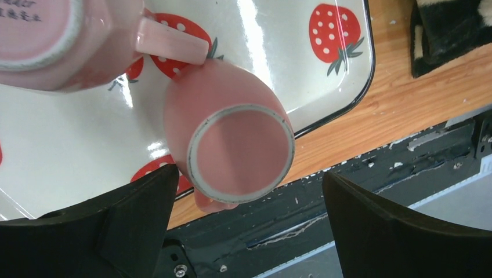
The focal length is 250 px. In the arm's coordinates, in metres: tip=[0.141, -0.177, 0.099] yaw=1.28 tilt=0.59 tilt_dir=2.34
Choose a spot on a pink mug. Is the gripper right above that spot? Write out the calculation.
Pink mug: pixel (228, 128)
Where the gripper would land: (249, 172)
Gap right in the image ≈ -0.015 m
Gap up in the image ≈ 0.033 m
Image right, in the arm's axes = (cos(yaw), sin(yaw)) = (cos(1.28), sin(1.28)) = (0.287, 0.958)
Image up, in the arm's axes = (-sin(yaw), cos(yaw)) = (-0.958, 0.287)
Move = gap right × image right + gap up × image up = -0.015 × (0.287, 0.958) + 0.033 × (-0.958, 0.287) = (-0.036, -0.005) m
Goal = tip + move = (0.141, -0.177) + (-0.036, -0.005) = (0.105, -0.182) m
Distance to move = √((-0.036)² + (-0.005)²) = 0.036 m
Lined up (within 0.02 m)? 0.036 ≥ 0.02, so no
